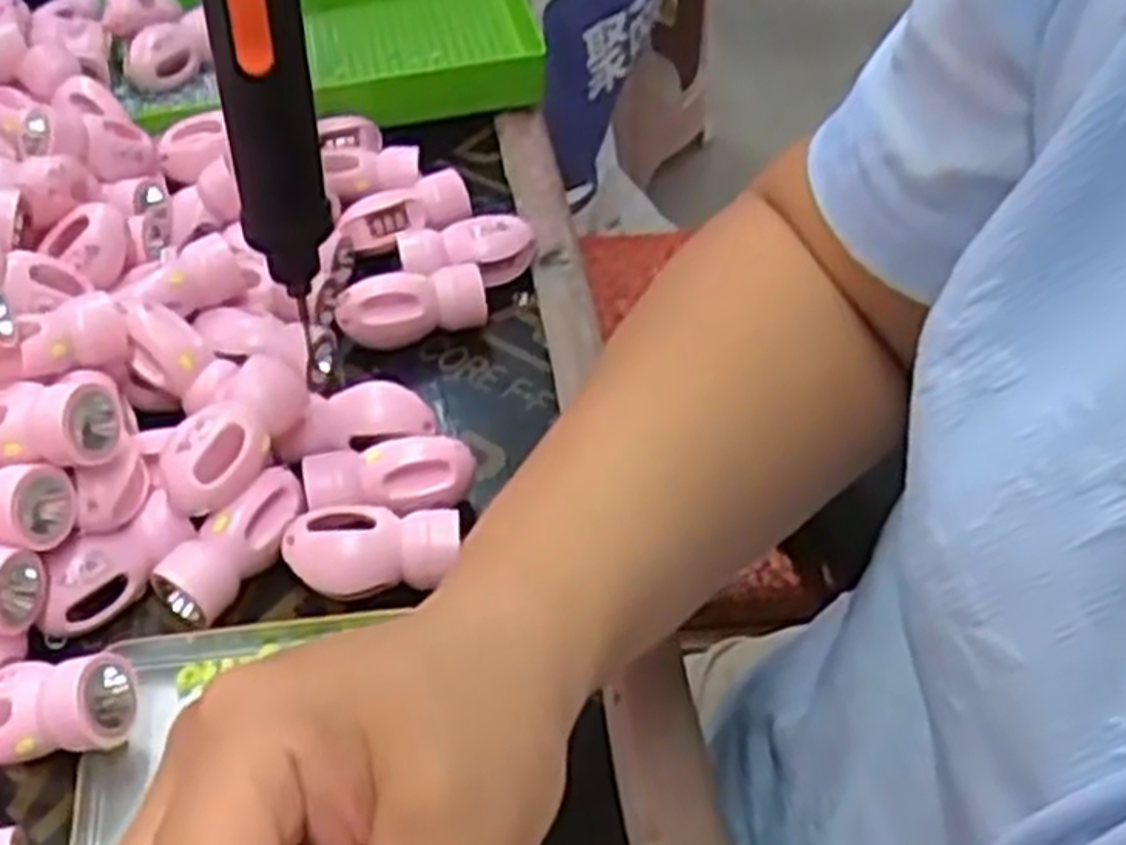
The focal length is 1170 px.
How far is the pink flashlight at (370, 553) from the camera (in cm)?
43.9
